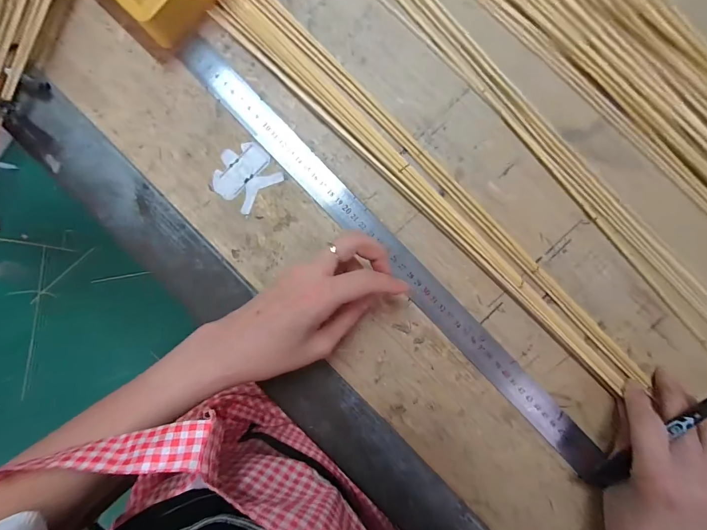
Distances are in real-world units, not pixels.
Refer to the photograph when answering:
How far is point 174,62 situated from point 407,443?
1.296ft

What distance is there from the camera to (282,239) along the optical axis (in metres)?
0.320

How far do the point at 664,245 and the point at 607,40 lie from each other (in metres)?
0.174

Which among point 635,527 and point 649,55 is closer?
point 635,527

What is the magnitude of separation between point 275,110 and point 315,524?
31.4cm

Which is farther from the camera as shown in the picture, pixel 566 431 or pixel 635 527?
pixel 566 431

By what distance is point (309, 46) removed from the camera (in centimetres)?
31.2

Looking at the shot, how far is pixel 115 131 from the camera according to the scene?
31.8 centimetres

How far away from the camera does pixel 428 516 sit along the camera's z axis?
1.037 feet

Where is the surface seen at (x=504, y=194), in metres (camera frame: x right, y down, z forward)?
(0.130, -0.061, 0.313)

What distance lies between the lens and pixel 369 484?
0.318 metres

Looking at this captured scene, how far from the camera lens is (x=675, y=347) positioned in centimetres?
31.5

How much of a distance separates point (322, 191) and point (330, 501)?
243 mm

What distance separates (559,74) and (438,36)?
0.347 ft

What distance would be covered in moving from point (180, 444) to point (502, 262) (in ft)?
0.915

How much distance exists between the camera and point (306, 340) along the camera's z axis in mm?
243

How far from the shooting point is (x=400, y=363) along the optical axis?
321mm

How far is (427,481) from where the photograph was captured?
317 mm

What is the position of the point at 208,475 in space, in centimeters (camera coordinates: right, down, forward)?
(-8.9, 13.0, 21.8)

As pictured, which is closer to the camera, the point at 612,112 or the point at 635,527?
the point at 635,527

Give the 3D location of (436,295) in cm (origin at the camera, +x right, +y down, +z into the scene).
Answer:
(7.2, 2.7, 31.6)
